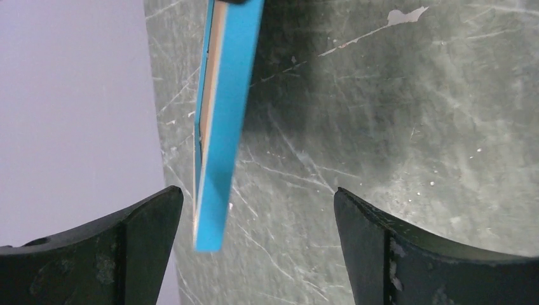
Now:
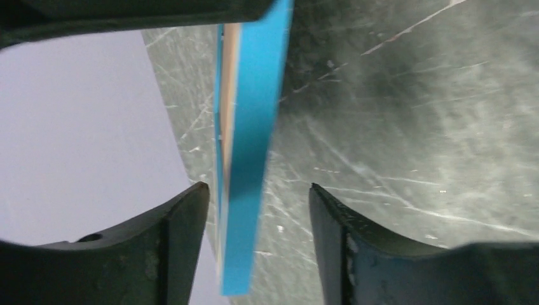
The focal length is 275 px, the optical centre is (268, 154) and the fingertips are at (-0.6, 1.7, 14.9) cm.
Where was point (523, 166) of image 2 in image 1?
[419, 168]
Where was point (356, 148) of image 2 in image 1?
[302, 137]
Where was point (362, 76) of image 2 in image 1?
[316, 74]
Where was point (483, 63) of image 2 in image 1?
[403, 78]
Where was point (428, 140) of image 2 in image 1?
[357, 137]
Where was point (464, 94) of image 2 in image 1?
[387, 101]
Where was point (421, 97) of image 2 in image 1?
[356, 99]
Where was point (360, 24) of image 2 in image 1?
[321, 29]
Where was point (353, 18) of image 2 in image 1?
[316, 23]
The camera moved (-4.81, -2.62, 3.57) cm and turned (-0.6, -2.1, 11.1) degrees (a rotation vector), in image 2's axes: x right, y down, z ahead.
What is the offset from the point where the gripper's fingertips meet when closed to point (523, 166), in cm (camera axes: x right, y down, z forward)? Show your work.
Match in image 1: (419, 168)
Lens distortion: small
Corrected for the turn = (419, 168) rotated by (0.6, 2.1, -11.1) degrees = (432, 134)
Shift in x = 432 - 523 = -91 px
Pixels from centre = 432 - 268 = 164 px
Depth = (focal length × move right - pixels from centre × move ahead) / shift = (275 × (-4.81) - 164 × 3.57) / (-91) = (-1322.75 - 585.48) / (-91) = -1908.23 / (-91) = 21.0 cm
Right of the camera ≈ 19.7 cm
Down from the camera ≈ 0.9 cm
From the fingertips = (right, down, depth) - fingertips = (19.7, 0.9, 21.0) - (-0.6, 1.7, 14.9) = (20.3, -0.8, 6.1) cm
Between the fingers? no
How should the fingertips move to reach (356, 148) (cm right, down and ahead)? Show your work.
Match in image 1: (302, 137)
Lens distortion: small
Corrected for the turn = (302, 137) rotated by (0.6, 2.1, -11.1) degrees = (308, 127)
Shift in x = 308 - 356 = -48 px
Pixels from centre = 308 - 268 = 40 px
Depth = (focal length × move right - pixels from centre × move ahead) / shift = (275 × (-4.81) - 40 × 3.57) / (-48) = (-1322.75 - 142.8) / (-48) = -1465.55 / (-48) = 30.5 cm
Right of the camera = (x - centre x) × depth / focal length = (356 - 268) × 30.5 / 275 = 9.8 cm
Down from the camera = (y - centre y) × depth / focal length = (148 - 154) × 30.5 / 275 = -0.7 cm
From the fingertips = (right, down, depth) - fingertips = (9.8, -0.7, 30.5) - (-0.6, 1.7, 14.9) = (10.4, -2.4, 15.6) cm
Between the fingers? no
